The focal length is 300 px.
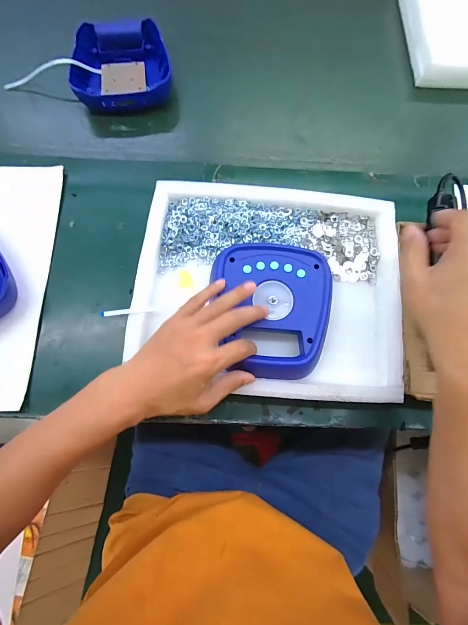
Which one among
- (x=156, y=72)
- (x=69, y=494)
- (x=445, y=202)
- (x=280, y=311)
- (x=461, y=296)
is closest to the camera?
(x=461, y=296)

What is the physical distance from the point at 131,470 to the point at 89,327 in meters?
0.285

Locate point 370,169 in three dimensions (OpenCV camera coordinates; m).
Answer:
(0.233, -0.243, 0.518)

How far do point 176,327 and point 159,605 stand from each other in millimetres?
263

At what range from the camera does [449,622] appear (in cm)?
28.9

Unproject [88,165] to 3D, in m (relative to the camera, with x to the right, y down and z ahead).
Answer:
(-0.243, -0.244, 0.507)

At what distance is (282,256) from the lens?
40.8 centimetres

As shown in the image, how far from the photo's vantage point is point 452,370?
29.6 centimetres

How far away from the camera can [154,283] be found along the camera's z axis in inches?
16.71

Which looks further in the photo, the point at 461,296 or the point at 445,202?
the point at 445,202

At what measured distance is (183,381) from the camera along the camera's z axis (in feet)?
1.007

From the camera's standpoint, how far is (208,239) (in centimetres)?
44.1

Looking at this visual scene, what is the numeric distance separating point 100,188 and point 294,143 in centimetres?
34.6

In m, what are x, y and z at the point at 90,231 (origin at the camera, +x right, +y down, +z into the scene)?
(-0.222, -0.124, 0.470)

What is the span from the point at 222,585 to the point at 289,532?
149 millimetres

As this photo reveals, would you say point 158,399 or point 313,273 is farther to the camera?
point 313,273

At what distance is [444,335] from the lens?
0.298 metres

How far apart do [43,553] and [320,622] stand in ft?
2.313

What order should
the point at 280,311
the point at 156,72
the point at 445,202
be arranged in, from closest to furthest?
the point at 280,311 → the point at 445,202 → the point at 156,72

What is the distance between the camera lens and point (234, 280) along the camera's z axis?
394 millimetres

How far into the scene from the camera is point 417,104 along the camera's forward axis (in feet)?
1.885

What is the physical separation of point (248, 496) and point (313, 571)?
4.70 inches

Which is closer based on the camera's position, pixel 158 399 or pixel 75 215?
pixel 158 399
